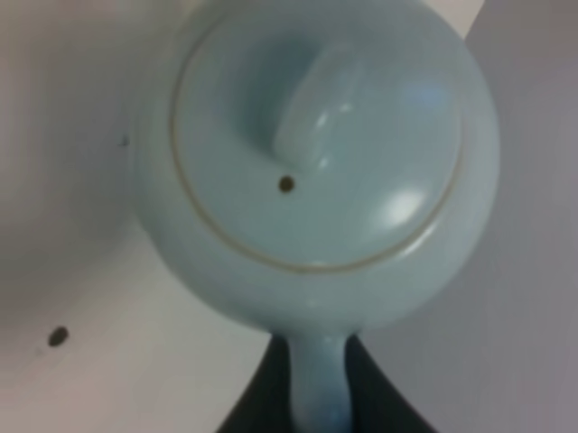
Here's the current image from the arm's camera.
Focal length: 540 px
Which has the lower depth value, the surface at (219, 157) or the surface at (35, 335)? Answer: surface at (219, 157)
Estimate how far from the lens the surface at (131, 382) is. Give it in cm. Answer: 25.8
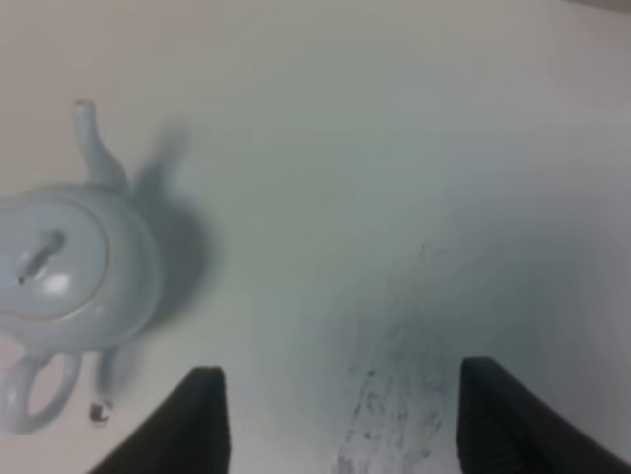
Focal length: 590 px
Estimate how far from the lens the surface at (335, 72) is. Give it in cm. Answer: 31.7
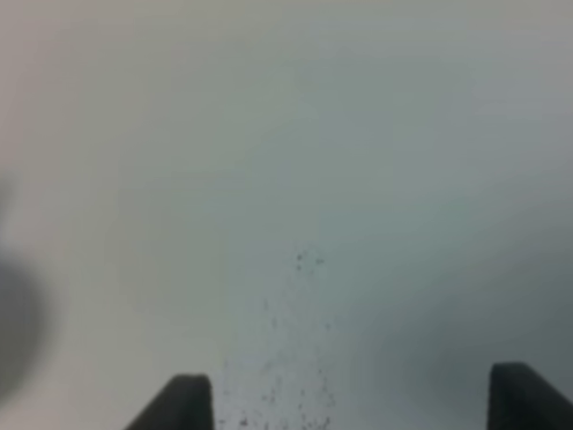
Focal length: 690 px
Estimate how far from the lens the surface at (106, 204) is. Give it in cm. Answer: 32.3
